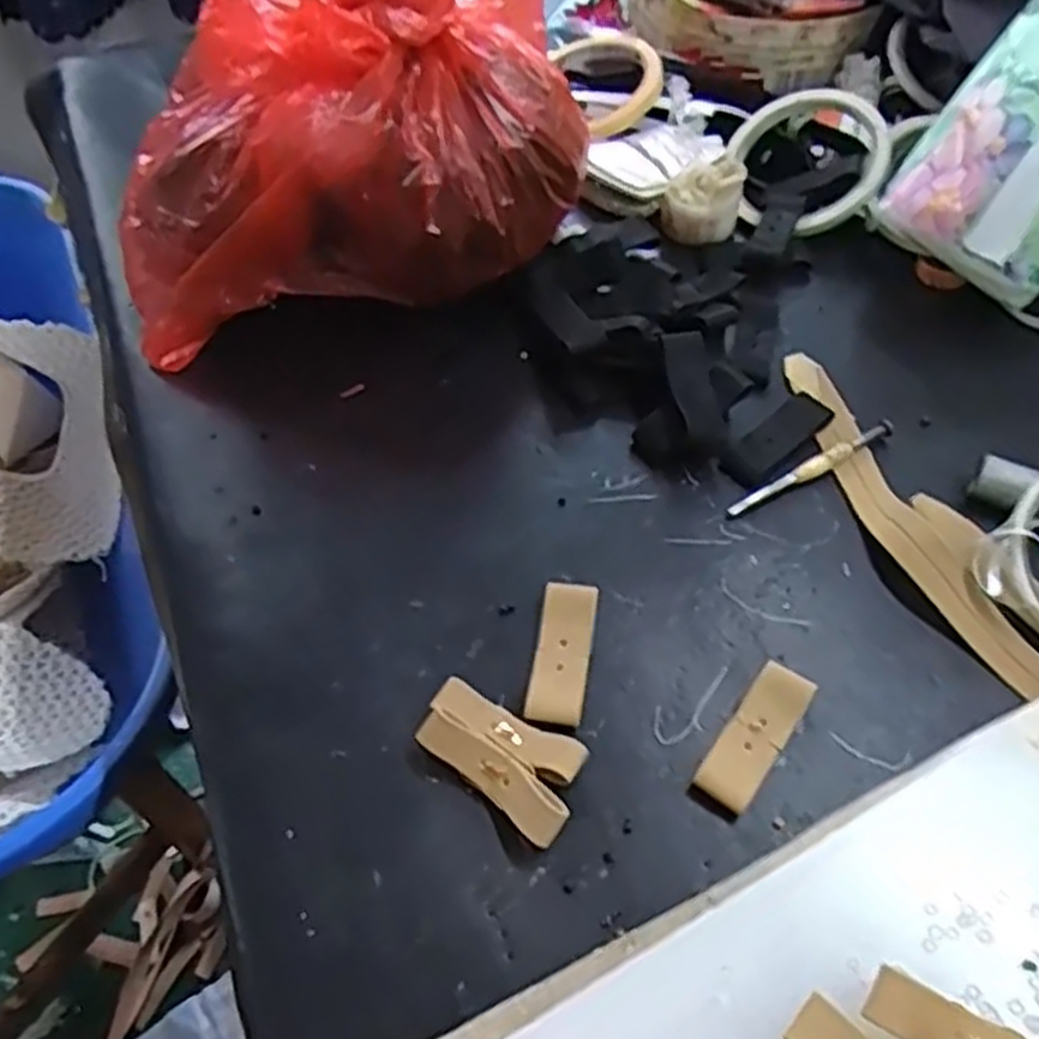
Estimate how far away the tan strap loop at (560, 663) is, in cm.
36.7
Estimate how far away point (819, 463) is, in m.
0.422
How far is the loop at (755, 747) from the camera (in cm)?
34.8
